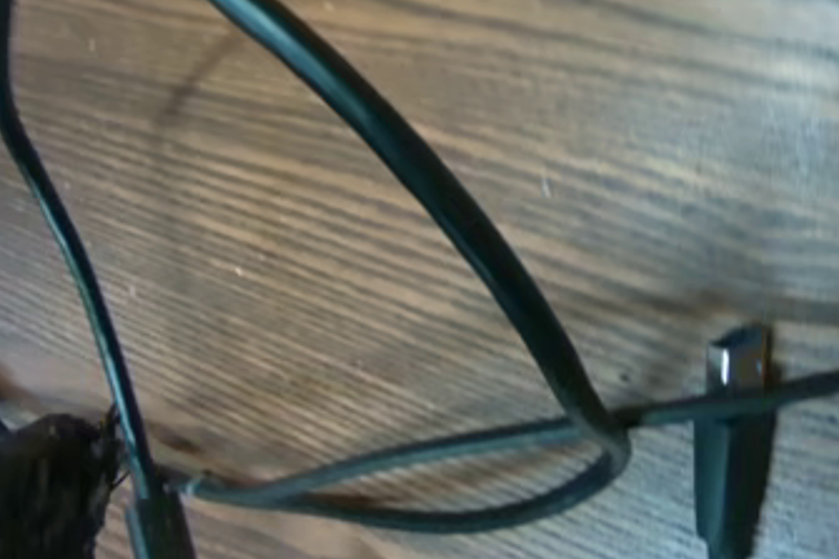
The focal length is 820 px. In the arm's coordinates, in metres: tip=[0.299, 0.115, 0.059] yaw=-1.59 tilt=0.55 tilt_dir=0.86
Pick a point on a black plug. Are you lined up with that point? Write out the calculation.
Black plug: at (735, 439)
Going straight down, the gripper lands at: (670, 317)
Gap right in the picture ≈ 0.015 m
Gap up in the picture ≈ -0.017 m
Picture right, in the arm's axes = (cos(yaw), sin(yaw)) = (cos(-1.59), sin(-1.59)) = (-0.019, -1.000)
Picture up, in the arm's axes = (-sin(yaw), cos(yaw)) = (1.000, -0.019)
Move = gap right × picture right + gap up × picture up = 0.015 × (-0.019, -1.000) + (-0.017) × (1.000, -0.019) = (-0.017, -0.015) m
New position = tip + move = (0.299, 0.115) + (-0.017, -0.015) = (0.282, 0.100) m
Length of the move = √((-0.017)² + (-0.015)²) = 0.023 m
Lined up (within 0.02 m)? 0.023 ≥ 0.02, so no
